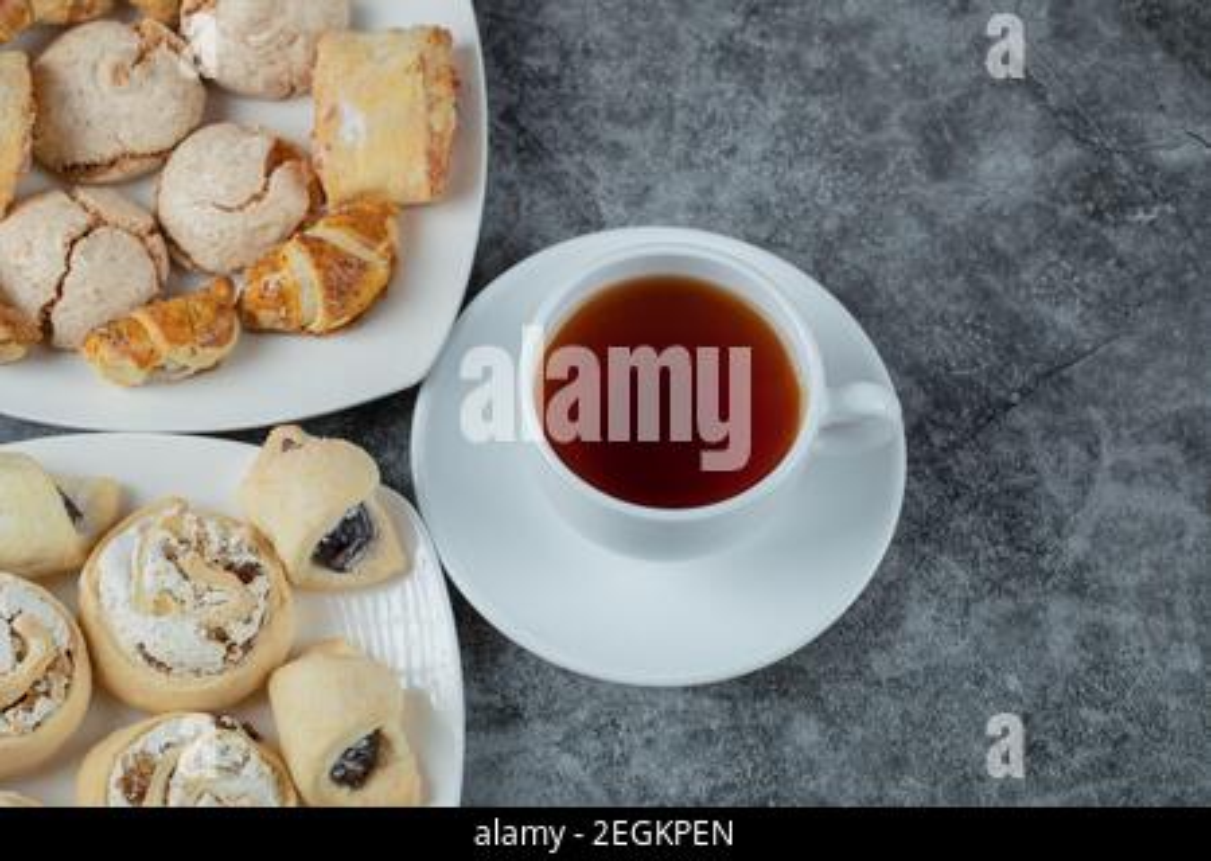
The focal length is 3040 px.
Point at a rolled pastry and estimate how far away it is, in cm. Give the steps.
Location: (184, 768)
Opposite edges: (82, 765), (283, 768)
Size in the image = √((283 - 82)² + (768 - 765)²) = 201 px
True size ≈ 6.0 cm
Depth = focal length × true size / size in the image = 3040 × 6.0 / 201 = 90.7 cm
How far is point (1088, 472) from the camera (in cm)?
100.1
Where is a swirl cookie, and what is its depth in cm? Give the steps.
Location: (184, 609)
Opposite edges: (90, 560), (283, 657)
Size in the image = √((283 - 90)² + (657 - 560)²) = 216 px
True size ≈ 6.5 cm
Depth = focal length × true size / size in the image = 3040 × 6.5 / 216 = 91.5 cm
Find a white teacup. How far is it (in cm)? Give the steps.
Location: (752, 504)
Opposite edges: (526, 437), (892, 391)
Size in the image = √((892 - 526)² + (437 - 391)²) = 369 px
True size ≈ 11.0 cm
Depth = focal length × true size / size in the image = 3040 × 11.0 / 369 = 90.6 cm
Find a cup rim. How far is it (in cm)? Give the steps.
Location: (781, 326)
Opposite edges: (523, 364), (824, 388)
Size in the image = √((824 - 523)² + (388 - 364)²) = 302 px
True size ≈ 9.1 cm
Depth = focal length × true size / size in the image = 3040 × 9.1 / 302 = 91.6 cm
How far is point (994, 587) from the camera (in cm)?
98.7
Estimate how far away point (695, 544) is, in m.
0.910
